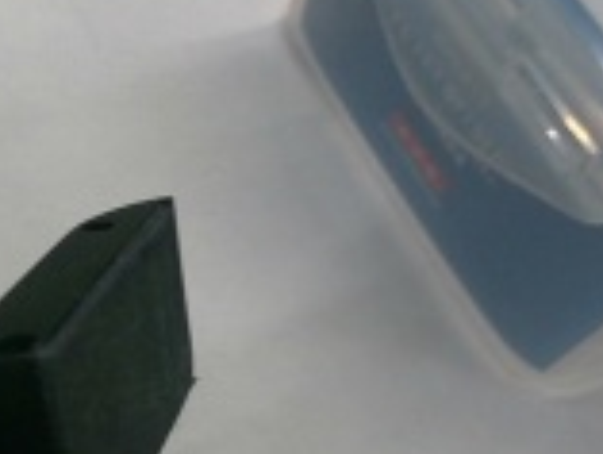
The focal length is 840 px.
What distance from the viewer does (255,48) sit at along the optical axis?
0.196 metres

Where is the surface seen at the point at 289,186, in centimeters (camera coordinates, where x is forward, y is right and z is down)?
(17.8, -0.2, -0.8)

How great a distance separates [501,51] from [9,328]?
0.294ft

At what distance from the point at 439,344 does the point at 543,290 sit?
2.6cm

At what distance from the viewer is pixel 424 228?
0.181 meters

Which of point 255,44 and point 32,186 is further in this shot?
point 255,44

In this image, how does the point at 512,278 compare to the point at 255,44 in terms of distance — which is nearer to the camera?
the point at 512,278

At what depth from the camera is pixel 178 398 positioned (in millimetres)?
105

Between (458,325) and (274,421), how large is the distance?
0.152 feet

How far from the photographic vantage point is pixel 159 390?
3.86 inches

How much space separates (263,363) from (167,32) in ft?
0.263

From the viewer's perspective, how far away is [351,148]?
18.9cm

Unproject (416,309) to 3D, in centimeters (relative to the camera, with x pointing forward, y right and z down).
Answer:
(17.0, 2.4, 1.7)

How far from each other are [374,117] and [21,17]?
75mm

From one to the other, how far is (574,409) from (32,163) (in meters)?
0.118

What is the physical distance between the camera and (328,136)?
18.9 centimetres

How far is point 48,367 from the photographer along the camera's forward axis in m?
0.072

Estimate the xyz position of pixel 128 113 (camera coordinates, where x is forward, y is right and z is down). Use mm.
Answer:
(176, -34, -23)

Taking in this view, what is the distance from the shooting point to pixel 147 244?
3.80 inches

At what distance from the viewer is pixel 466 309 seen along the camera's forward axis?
174 mm
